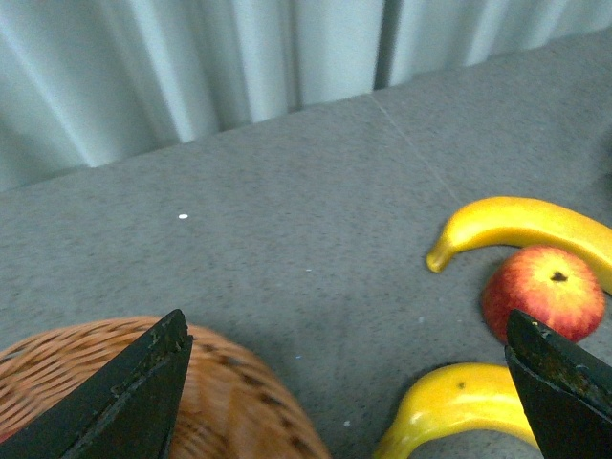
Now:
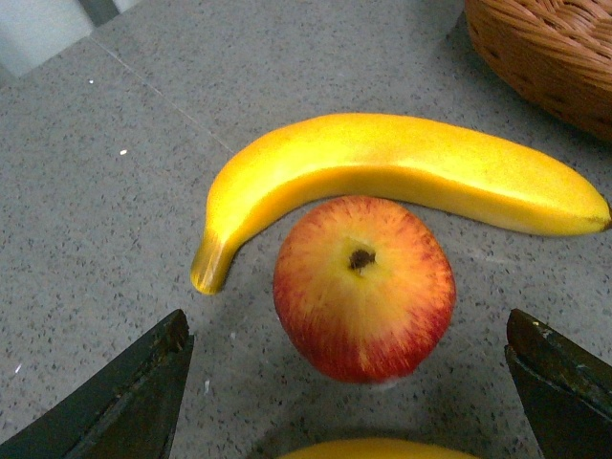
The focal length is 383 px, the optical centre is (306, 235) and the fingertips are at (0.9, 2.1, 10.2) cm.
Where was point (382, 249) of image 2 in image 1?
[572, 276]
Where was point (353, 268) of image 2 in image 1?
[554, 280]
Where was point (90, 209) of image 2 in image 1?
[362, 199]
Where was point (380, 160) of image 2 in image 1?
[567, 235]
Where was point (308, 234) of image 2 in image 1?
[533, 254]
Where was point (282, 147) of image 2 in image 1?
[506, 208]
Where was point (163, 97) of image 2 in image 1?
[414, 148]
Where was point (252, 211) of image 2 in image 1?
[477, 236]
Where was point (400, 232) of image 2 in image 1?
[583, 272]
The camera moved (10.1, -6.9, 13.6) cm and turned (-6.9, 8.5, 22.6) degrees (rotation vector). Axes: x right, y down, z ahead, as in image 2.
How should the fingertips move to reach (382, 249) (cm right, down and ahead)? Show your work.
Same point in image 1: (572, 276)
Lens distortion: small
With the camera's turn undone = (572, 276) rotated by (6.9, -8.5, -22.6) degrees = (486, 143)
Parallax in y = 143 - 249 = -106 px
Pixels from centre = 143 - 235 = -92 px
Depth = (focal length · move down - pixels from centre · move ahead) / parallax = (383 · (-6.9) - (-92) · 13.6) / (-106) = (-2642.7 - (-1251.2)) / (-106) = -1391.5 / (-106) = 13.1 cm
Right of the camera = (x - centre x) · depth / focal length = (382 - 306) · 13.1 / 383 = 2.6 cm
Down from the camera = (y - centre y) · depth / focal length = (249 - 235) · 13.1 / 383 = 0.5 cm
Offset = (right, down, depth) - fingertips = (2.6, 0.5, 13.1) - (0.9, 2.1, 10.2) = (1.7, -1.6, 2.9) cm
Between the fingers? no
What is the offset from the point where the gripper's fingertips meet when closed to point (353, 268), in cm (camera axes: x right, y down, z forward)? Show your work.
Same point in image 1: (554, 280)
Lens distortion: small
With the camera's turn undone = (554, 280) rotated by (6.9, -8.5, -22.6) degrees = (472, 152)
Parallax in x = 472 - 353 = 119 px
Pixels from centre = 472 - 306 = 166 px
Depth = (focal length · move right - pixels from centre · move ahead) / parallax = (383 · 10.1 - 166 · 13.6) / 119 = (3868.3 - 2257.6) / 119 = 1610.7 / 119 = 13.5 cm
Right of the camera = (x - centre x) · depth / focal length = (353 - 306) · 13.5 / 383 = 1.7 cm
Down from the camera = (y - centre y) · depth / focal length = (268 - 235) · 13.5 / 383 = 1.2 cm
Offset = (right, down, depth) - fingertips = (1.7, 1.2, 13.5) - (0.9, 2.1, 10.2) = (0.8, -0.9, 3.3) cm
Between the fingers? no
